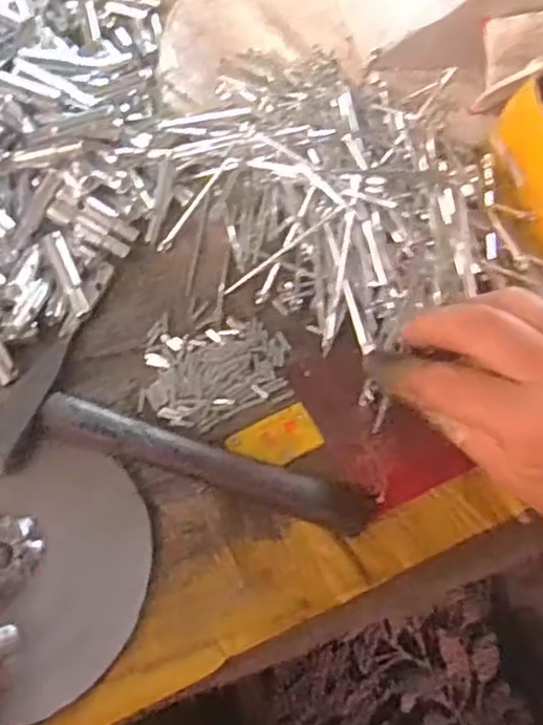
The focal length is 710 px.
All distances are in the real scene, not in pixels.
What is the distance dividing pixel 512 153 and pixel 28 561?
0.331 metres

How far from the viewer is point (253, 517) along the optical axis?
0.344 meters

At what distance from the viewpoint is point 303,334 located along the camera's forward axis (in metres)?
0.396

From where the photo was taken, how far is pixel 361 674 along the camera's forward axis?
460 millimetres

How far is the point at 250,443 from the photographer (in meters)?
0.362

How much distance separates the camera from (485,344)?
31.6 centimetres

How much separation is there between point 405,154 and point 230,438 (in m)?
0.183

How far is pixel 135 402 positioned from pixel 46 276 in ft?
0.278

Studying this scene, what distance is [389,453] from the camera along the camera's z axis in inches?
14.50

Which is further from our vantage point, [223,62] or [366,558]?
[223,62]

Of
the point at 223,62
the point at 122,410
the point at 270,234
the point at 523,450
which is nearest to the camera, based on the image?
the point at 523,450

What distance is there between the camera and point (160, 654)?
1.022 ft

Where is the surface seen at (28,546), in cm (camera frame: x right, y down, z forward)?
(-10.7, 8.0, 31.3)

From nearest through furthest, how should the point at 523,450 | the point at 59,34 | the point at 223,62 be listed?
the point at 523,450, the point at 59,34, the point at 223,62

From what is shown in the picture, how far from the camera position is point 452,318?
12.79 inches

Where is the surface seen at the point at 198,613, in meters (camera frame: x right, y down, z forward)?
(-0.033, 0.106, 0.318)

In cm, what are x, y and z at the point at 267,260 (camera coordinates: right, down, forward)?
(-0.3, -5.8, 40.2)

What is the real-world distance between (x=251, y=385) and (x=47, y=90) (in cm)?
20.7

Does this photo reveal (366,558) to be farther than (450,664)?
No

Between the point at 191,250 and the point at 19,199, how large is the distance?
103 millimetres

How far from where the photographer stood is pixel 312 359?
1.281 feet

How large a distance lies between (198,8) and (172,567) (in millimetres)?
399
